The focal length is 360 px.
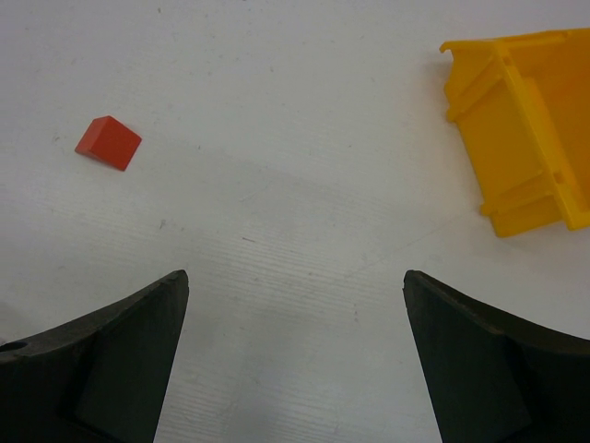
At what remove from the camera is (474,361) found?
3.58 inches

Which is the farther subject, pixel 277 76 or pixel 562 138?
pixel 562 138

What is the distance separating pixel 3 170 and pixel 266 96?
195 mm

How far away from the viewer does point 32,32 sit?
0.27m

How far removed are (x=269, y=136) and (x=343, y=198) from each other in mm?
75

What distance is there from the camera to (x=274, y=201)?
0.27m

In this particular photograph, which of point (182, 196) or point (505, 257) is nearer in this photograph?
point (182, 196)

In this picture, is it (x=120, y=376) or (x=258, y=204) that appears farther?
(x=258, y=204)

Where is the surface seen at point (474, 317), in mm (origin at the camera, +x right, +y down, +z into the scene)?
(44, 23, 92)

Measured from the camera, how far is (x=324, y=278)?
0.868 feet

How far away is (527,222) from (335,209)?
0.457 feet

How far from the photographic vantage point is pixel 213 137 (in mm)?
276

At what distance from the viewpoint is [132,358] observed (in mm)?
98

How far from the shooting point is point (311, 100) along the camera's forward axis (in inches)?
11.65

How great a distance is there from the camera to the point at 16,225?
9.50 inches

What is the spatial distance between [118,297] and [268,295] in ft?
0.33

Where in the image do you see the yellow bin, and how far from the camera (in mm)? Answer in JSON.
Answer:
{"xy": [516, 111], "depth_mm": 242}

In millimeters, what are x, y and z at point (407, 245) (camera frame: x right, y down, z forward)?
(81, 14, 280)
